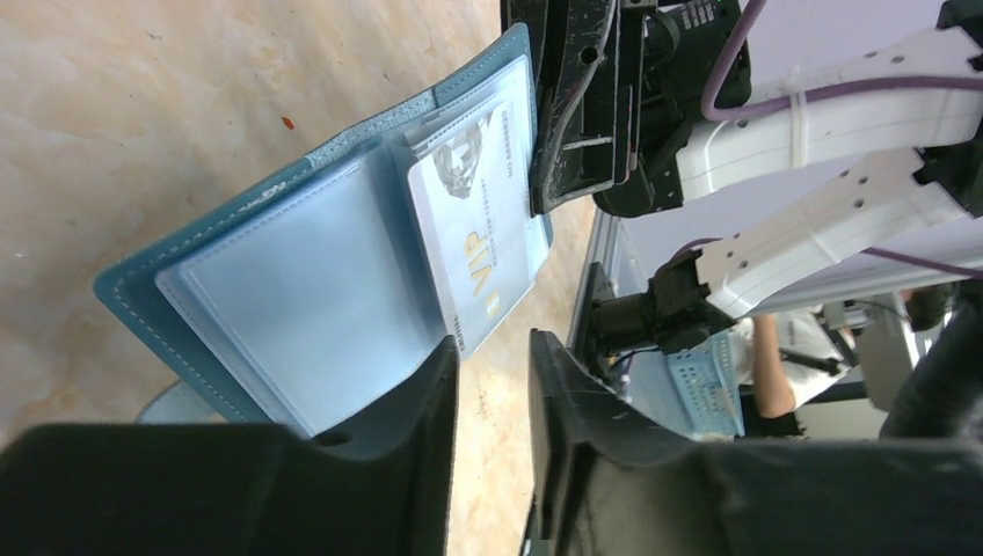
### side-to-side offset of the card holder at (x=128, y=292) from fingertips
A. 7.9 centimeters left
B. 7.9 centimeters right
A. 7.9 centimeters left

